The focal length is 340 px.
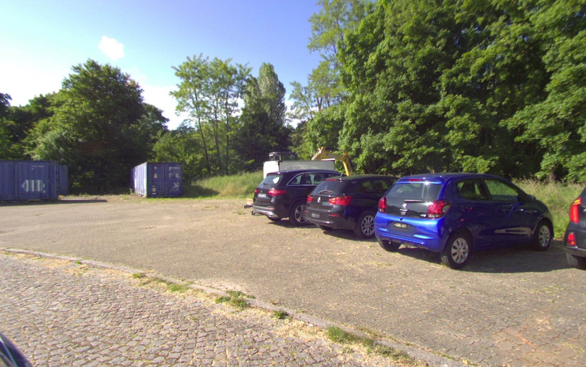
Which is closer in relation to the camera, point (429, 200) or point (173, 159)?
point (429, 200)

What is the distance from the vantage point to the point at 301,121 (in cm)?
3953

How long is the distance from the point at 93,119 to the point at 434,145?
106 ft

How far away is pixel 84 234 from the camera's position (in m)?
9.80

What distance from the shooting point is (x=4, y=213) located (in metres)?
15.8

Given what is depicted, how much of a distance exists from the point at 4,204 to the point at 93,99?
19.6m

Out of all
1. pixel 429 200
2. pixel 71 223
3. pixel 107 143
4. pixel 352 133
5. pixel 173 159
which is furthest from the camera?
pixel 173 159

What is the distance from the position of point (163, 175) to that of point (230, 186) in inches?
202

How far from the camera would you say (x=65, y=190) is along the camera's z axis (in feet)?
98.0

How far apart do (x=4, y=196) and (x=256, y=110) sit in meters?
28.4

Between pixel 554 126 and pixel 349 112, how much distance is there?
40.1 feet

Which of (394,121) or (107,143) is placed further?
(107,143)

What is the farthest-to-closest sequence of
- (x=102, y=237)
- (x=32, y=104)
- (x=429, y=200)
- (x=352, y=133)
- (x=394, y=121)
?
1. (x=32, y=104)
2. (x=352, y=133)
3. (x=394, y=121)
4. (x=102, y=237)
5. (x=429, y=200)

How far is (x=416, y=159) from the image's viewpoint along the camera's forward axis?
66.1ft

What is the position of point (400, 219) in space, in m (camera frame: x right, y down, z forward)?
(1.83, 0.60, 6.03)

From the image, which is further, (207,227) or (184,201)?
(184,201)

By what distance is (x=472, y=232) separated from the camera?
5.68 meters

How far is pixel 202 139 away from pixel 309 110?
13.2 m

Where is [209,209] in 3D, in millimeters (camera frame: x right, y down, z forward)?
(-4083, 1217, 16607)

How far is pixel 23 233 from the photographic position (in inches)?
407

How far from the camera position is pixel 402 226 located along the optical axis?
5.98 meters

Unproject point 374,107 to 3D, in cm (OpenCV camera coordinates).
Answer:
(551, -501, 2373)

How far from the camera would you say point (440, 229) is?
5.36 m
